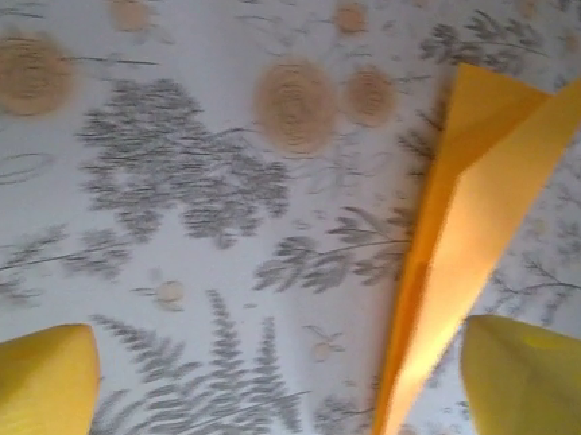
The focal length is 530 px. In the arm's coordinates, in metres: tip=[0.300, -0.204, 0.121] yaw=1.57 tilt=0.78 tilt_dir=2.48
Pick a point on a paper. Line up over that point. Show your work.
Paper: at (508, 132)
Going straight down, the gripper lands at: (121, 289)
Gap right in the image ≈ 0.170 m
Gap up in the image ≈ 0.063 m
Image right, in the arm's axes = (cos(yaw), sin(yaw)) = (cos(1.57), sin(1.57)) = (0.001, 1.000)
Image up, in the arm's axes = (-sin(yaw), cos(yaw)) = (-1.000, 0.001)
Move = gap right * image right + gap up * image up = 0.170 * (0.001, 1.000) + 0.063 * (-1.000, 0.001) = (-0.063, 0.170) m
Target = tip + move = (0.300, -0.204) + (-0.063, 0.170) = (0.237, -0.034) m
Length of the move = sqrt((-0.063)^2 + 0.170^2) = 0.181 m
Lined up already (within 0.02 m)? 0.181 >= 0.02, so no
